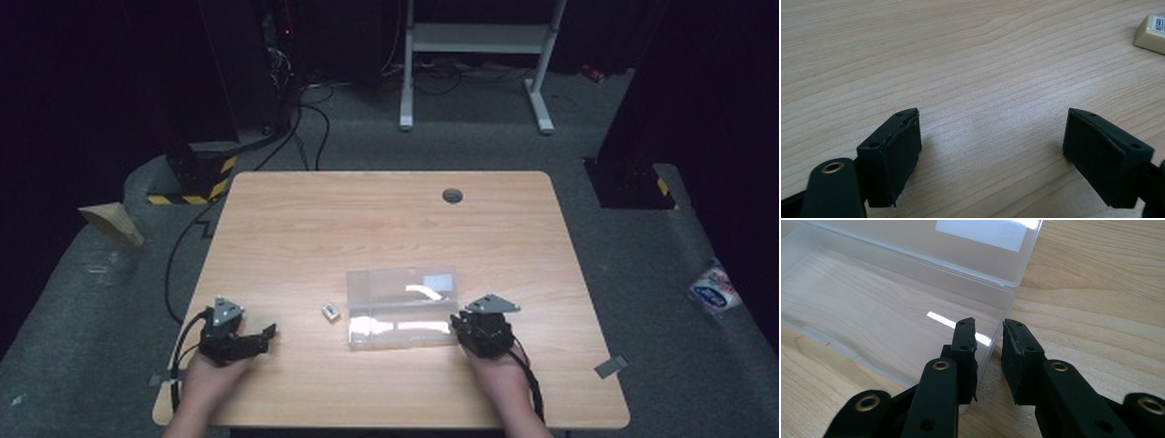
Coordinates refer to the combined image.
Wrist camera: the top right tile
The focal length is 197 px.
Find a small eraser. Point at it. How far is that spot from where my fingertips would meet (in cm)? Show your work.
Where the fingertips would meet: pixel (989, 122), depth ≈ 11.4 cm
Small eraser: pixel (1152, 32), depth ≈ 12.9 cm
Ahead = object depth − fingertip depth = 12.9 − 11.4 = 1.5 cm
Right of the fingertips ≈ 10.9 cm
Down from the fingertips ≈ -5.8 cm
Straight-line distance = √(ahead² + right² + down²) = √(1.5² + 10.9² + (-5.8)²) = 12.4 cm
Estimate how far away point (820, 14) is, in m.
0.156
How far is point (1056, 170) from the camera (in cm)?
9.8
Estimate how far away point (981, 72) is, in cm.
12.8
